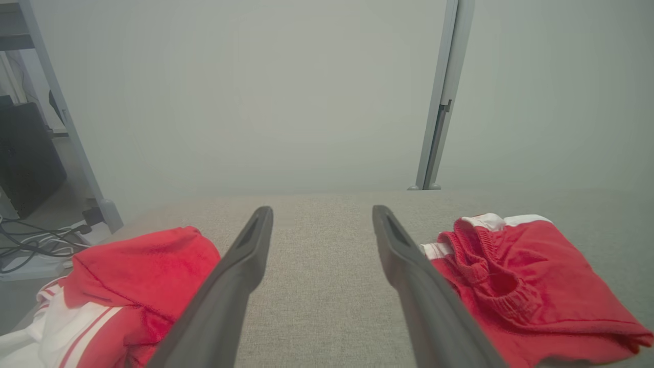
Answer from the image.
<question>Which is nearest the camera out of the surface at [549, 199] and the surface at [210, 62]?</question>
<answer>The surface at [549, 199].</answer>
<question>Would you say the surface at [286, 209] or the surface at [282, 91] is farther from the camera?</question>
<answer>The surface at [282, 91].</answer>
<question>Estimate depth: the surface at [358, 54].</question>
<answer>~25 in.</answer>
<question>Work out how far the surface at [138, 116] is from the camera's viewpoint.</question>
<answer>~26 in.</answer>
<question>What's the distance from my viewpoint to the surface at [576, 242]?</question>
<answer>~13 in.</answer>
